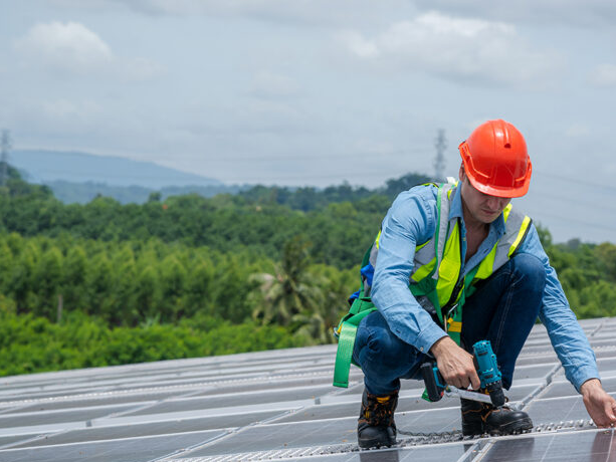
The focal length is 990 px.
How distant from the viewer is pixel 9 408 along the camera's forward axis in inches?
447

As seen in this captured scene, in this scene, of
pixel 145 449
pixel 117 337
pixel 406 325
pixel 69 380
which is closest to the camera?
pixel 406 325

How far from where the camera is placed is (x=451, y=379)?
13.6 feet

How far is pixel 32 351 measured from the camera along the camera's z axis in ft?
166

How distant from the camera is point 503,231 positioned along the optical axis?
4857 mm

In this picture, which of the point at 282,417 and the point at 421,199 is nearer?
the point at 421,199

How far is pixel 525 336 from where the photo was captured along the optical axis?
502 cm

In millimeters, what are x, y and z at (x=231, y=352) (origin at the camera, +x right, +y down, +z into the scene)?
(-4367, 6941, 56883)

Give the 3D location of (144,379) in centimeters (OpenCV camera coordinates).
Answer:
(-239, 217, 1456)

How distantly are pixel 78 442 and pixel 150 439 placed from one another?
24.3 inches

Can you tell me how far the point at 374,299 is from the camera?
4519 millimetres

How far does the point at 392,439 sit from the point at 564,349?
96 centimetres

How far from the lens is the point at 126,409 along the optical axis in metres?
9.26

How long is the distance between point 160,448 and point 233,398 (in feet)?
10.1

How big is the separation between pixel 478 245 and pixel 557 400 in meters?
1.46

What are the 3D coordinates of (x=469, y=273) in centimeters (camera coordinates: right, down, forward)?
(80, 21, 486)

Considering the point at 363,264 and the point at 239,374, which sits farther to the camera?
the point at 239,374

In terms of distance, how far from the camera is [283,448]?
5.26 meters

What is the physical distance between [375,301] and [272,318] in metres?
59.8

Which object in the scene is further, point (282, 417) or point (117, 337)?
point (117, 337)

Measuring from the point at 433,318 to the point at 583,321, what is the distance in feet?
50.9

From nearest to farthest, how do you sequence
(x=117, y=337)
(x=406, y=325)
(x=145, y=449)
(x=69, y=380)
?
1. (x=406, y=325)
2. (x=145, y=449)
3. (x=69, y=380)
4. (x=117, y=337)

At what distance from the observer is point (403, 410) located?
6.35m
